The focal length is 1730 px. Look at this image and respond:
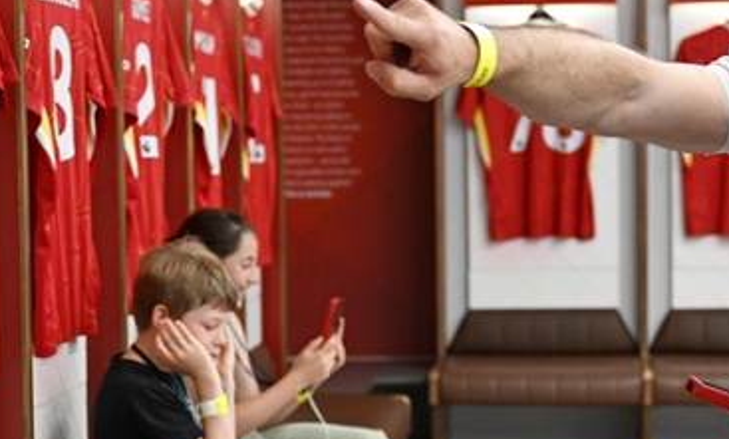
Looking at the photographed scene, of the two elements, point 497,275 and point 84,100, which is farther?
point 497,275

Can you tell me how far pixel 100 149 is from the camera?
4.61 m

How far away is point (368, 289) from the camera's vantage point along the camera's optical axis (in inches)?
328

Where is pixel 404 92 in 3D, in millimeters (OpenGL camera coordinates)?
(41, 132, -1800)

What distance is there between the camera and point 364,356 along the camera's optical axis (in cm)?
835

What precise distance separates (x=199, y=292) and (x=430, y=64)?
2045 millimetres

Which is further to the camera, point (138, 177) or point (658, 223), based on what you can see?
point (658, 223)

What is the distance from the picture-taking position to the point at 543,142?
25.0 ft

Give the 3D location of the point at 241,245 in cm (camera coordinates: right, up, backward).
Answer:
(-33, -7, -467)

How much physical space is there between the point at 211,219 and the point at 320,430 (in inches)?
27.6

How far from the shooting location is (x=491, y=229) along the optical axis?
25.4ft

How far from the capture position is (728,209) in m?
7.58

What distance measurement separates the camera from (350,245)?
8.34 meters

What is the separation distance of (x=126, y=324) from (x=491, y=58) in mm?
2897

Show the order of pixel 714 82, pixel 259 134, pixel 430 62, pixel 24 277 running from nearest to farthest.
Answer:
pixel 430 62 < pixel 714 82 < pixel 24 277 < pixel 259 134

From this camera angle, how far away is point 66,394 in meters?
4.52

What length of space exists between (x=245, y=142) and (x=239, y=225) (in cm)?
170

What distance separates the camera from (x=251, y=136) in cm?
652

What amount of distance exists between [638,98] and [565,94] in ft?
0.34

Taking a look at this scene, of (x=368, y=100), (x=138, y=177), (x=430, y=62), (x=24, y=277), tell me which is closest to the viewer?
(x=430, y=62)

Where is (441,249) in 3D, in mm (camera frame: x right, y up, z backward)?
(345, -133, -7691)

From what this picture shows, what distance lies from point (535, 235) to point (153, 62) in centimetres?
305

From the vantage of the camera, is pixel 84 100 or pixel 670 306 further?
pixel 670 306
